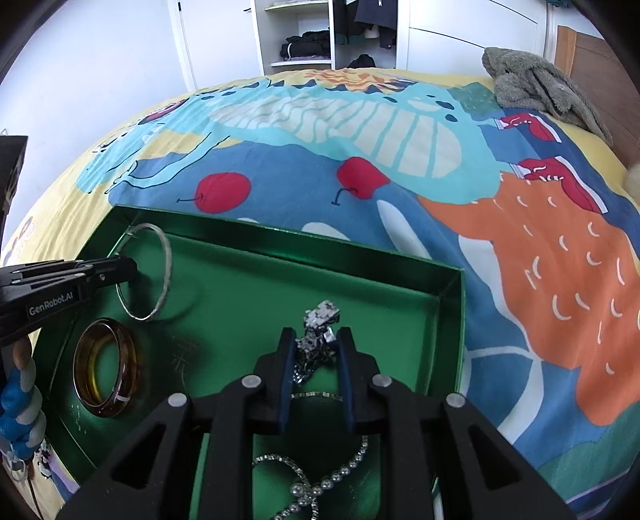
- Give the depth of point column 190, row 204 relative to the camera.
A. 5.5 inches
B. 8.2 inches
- B
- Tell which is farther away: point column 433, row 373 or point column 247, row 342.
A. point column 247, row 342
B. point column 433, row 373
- A
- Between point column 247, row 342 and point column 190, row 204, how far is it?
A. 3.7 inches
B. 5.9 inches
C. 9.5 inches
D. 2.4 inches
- B
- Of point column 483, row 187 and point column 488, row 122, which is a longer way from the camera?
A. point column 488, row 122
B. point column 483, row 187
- A
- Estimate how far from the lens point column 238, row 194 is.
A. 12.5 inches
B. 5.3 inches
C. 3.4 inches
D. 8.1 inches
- D
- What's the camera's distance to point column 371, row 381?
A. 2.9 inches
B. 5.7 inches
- A
